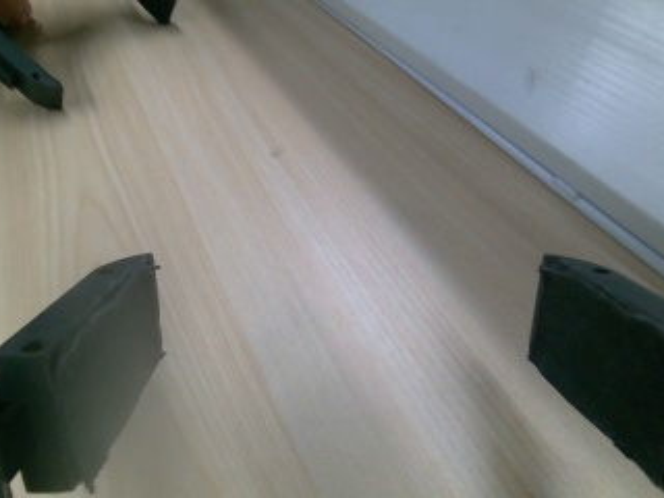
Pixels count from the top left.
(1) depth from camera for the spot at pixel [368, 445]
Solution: Maybe 11.5 centimeters.
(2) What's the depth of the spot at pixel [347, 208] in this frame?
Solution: Estimated at 16.5 centimeters.
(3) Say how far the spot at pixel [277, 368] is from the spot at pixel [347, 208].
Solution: ~6.4 centimeters
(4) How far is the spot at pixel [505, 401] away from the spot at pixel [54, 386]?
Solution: The distance is about 10.3 centimeters.
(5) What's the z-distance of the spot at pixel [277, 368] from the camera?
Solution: Depth: 13.0 centimeters.
